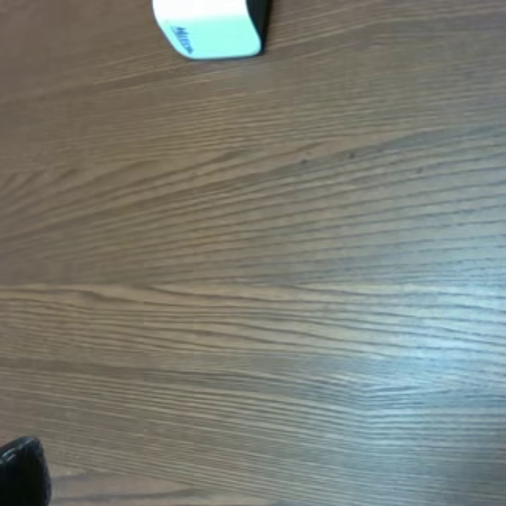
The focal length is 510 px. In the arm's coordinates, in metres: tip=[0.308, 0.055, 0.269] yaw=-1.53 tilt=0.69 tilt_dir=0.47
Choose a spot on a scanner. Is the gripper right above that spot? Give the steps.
Scanner: at (210, 25)
Where the gripper would land: (420, 401)
Offset right in the picture: about -0.157 m
Offset up in the picture: about 0.308 m
Picture right, in the arm's axes = (cos(yaw), sin(yaw)) = (cos(-1.53), sin(-1.53)) = (0.041, -0.999)
Picture up, in the arm's axes = (-sin(yaw), cos(yaw)) = (0.999, 0.041)
Move = offset right * picture right + offset up * picture up = -0.157 * (0.041, -0.999) + 0.308 * (0.999, 0.041) = (0.301, 0.169) m
Target = tip + move = (0.308, 0.055) + (0.301, 0.169) = (0.609, 0.224) m
Length of the move = sqrt(0.301^2 + 0.169^2) = 0.345 m
Lined up (within 0.02 m)? 0.345 >= 0.02, so no
